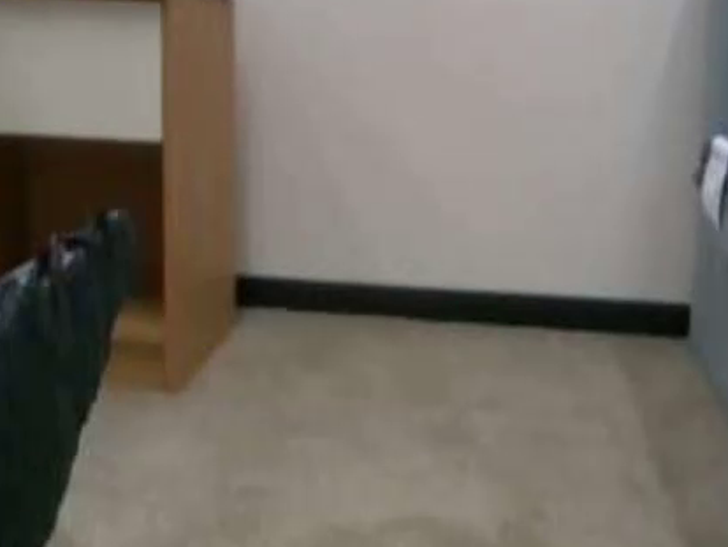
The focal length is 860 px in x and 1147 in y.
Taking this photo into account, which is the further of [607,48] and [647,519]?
[607,48]

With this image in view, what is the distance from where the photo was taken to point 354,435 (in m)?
1.135

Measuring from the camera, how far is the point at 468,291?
1.561 meters

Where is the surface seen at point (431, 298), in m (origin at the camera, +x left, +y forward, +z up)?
(-0.128, 1.572, -0.033)

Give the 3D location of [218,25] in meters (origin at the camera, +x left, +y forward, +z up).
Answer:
(0.231, 1.392, 0.302)

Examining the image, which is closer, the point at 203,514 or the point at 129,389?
the point at 203,514

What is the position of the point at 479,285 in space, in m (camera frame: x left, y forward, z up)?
(-0.213, 1.555, -0.016)

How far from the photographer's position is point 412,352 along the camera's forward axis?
142.1cm

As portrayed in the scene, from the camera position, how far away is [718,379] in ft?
4.159

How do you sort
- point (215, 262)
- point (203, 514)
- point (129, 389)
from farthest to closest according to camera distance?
point (215, 262), point (129, 389), point (203, 514)

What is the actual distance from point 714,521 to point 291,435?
52.8 cm

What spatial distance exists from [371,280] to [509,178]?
287mm

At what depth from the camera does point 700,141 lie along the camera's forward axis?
1467 millimetres

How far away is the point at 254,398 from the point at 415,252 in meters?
0.443

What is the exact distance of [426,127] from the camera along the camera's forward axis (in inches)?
60.47

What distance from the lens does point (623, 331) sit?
1.528 m

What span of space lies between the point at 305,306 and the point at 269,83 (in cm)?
31.5

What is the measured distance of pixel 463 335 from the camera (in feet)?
4.910

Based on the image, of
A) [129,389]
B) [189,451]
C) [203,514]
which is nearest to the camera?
[203,514]

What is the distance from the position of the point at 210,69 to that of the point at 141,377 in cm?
37.7

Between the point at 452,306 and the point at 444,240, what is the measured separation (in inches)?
3.72

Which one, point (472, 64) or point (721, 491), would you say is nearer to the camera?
point (721, 491)

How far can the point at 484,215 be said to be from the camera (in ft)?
5.044
